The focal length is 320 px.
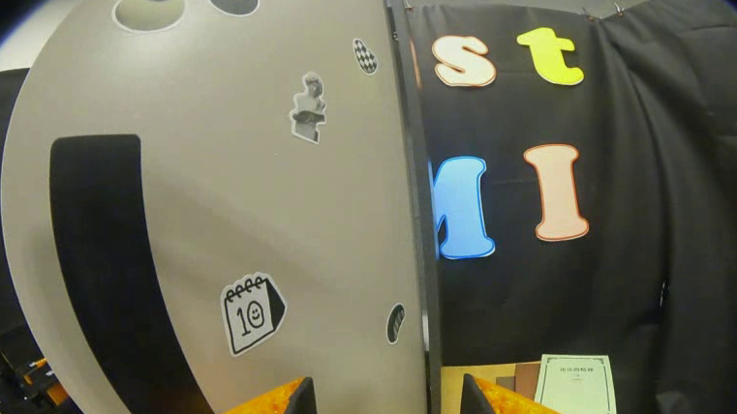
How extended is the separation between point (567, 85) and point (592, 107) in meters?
0.109

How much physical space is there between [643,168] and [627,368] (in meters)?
0.684

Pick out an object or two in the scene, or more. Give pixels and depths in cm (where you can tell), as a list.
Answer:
- pale booklet (576,386): 39.3 cm
- black handle strip (102,276)

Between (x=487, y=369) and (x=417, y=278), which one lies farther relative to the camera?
(x=487, y=369)

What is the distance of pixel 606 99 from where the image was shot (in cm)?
69.5

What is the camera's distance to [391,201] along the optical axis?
0.313m

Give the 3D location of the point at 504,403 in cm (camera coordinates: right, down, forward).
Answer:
(5.6, 9.0, 9.4)

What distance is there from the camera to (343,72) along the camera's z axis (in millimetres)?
258

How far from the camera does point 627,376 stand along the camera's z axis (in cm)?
54.6

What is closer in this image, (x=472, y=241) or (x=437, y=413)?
(x=437, y=413)

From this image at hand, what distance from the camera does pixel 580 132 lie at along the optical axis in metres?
0.729

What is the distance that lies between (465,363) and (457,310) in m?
0.199

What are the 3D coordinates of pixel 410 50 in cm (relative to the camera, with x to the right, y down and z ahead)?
(4.8, -22.8, 34.5)

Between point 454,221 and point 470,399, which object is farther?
point 454,221

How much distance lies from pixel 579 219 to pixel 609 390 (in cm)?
53.2

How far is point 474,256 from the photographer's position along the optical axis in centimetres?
79.0

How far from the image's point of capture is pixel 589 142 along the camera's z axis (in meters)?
0.719

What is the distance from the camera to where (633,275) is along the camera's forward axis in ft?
2.068
